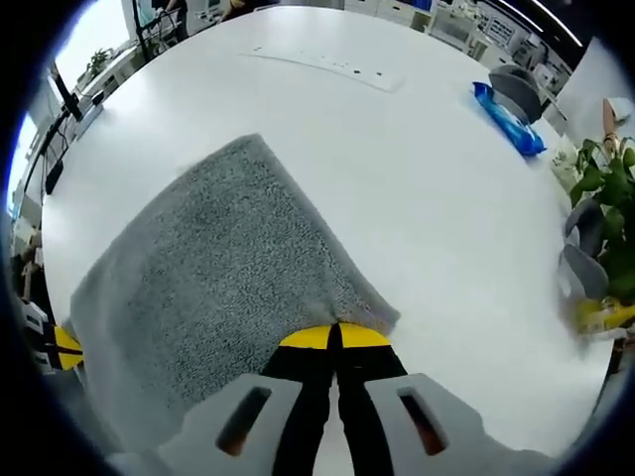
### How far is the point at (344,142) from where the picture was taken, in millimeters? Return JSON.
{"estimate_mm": 174}

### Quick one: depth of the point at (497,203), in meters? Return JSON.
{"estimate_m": 0.169}

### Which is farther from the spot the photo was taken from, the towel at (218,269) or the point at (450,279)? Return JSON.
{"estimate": "point at (450,279)"}

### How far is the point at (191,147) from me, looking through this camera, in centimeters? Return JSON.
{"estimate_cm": 16.3}

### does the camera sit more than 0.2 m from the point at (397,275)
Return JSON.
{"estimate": false}

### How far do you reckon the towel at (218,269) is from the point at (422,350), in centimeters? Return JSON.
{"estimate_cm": 14.4}

